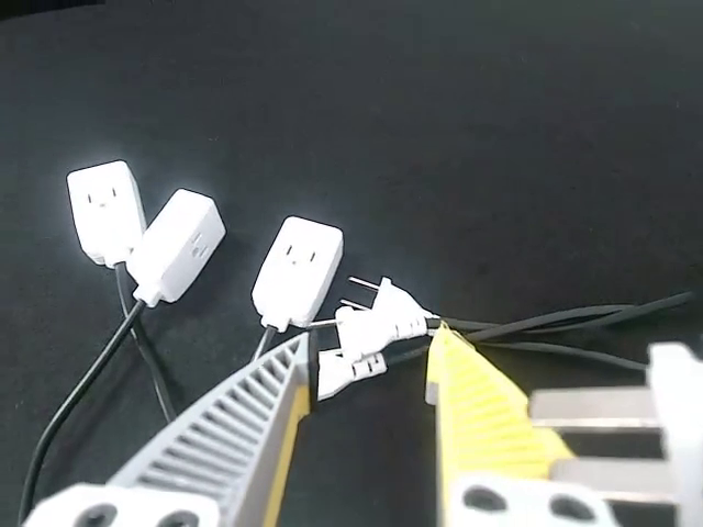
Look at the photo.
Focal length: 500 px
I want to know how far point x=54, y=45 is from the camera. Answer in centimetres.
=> 35.2
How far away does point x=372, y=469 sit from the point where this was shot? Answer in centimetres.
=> 20.8
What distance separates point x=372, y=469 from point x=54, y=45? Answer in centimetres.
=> 35.1
